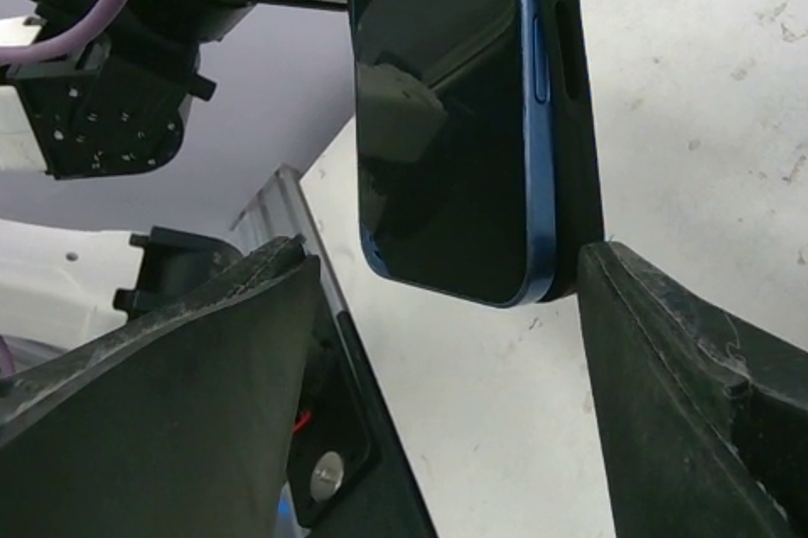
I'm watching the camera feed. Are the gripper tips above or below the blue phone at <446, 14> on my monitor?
Below
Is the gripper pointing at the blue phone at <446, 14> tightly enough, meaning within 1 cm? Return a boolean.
False
